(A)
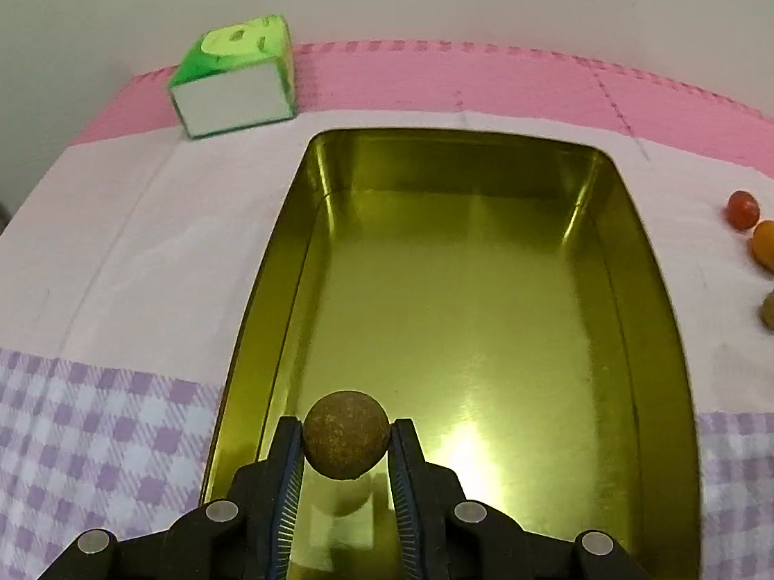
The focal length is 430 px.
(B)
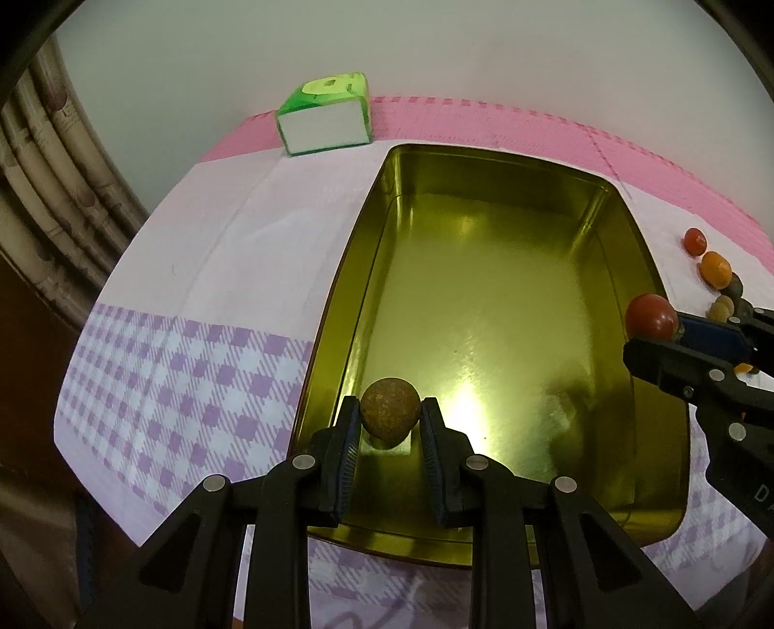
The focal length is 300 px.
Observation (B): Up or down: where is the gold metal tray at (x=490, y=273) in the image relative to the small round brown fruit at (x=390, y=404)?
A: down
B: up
B
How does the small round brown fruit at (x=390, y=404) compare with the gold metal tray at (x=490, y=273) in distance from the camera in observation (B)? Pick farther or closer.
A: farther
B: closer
B
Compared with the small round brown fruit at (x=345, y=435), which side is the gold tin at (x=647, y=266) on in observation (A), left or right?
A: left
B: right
B
